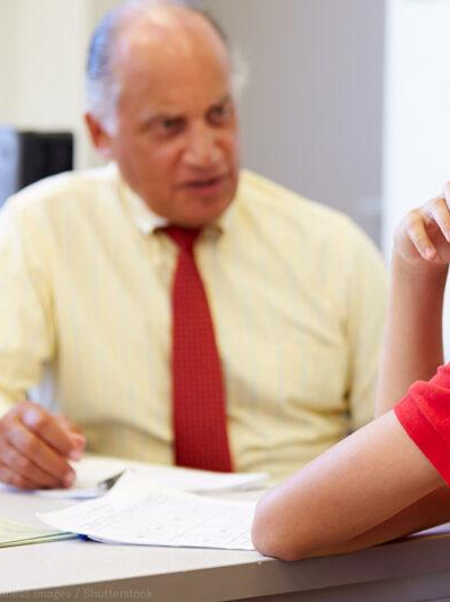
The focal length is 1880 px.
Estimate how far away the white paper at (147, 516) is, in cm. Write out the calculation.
Endpoints: (38, 514), (251, 527)
True span ≈ 24.8 cm
Apparent span = √((251 - 38)² + (527 - 514)²) = 213 px
Distance = focal length · true span / apparent span = 1880 · 24.8 / 213 = 218.9 cm
